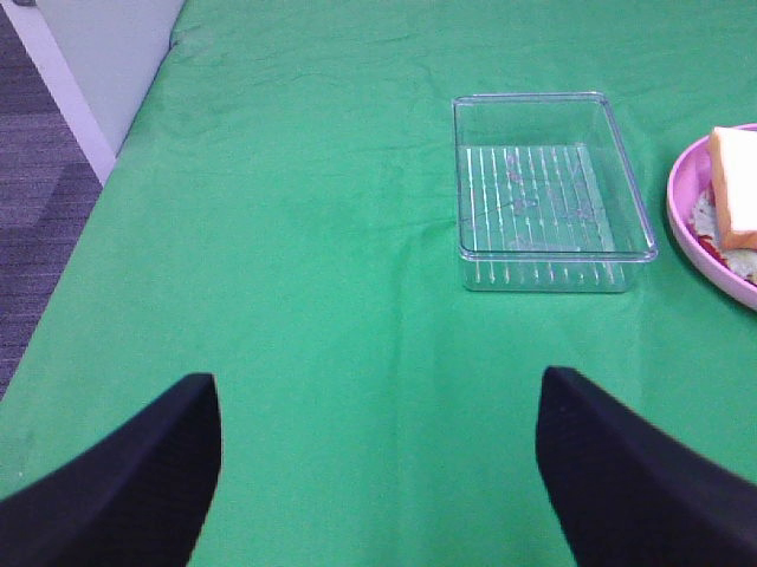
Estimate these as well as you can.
<question>Horizontally speaking, is the bread slice near <731, 147> right of the tool tip?</question>
<answer>Yes</answer>
<question>In the approach direction, what's the distance between the fingertips and the bread slice near <731, 147>?</question>
<answer>34.8 centimetres</answer>
